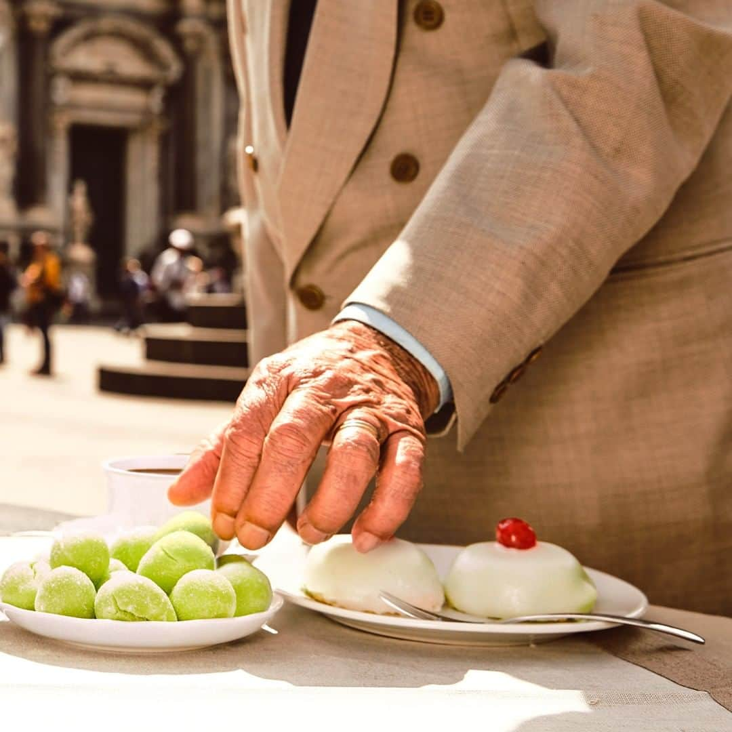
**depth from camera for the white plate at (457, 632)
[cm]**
Its depth is about 102.7 centimetres.

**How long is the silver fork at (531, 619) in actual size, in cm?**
close to 17.7 centimetres

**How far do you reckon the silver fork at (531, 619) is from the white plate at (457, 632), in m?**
It comes to 0.048 metres.

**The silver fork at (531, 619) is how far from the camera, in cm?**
The camera is 105.1 centimetres from the silver fork at (531, 619).

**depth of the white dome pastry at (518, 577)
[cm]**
About 107.4 centimetres from the camera.

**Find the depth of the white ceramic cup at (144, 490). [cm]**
115.3 centimetres, roughly.

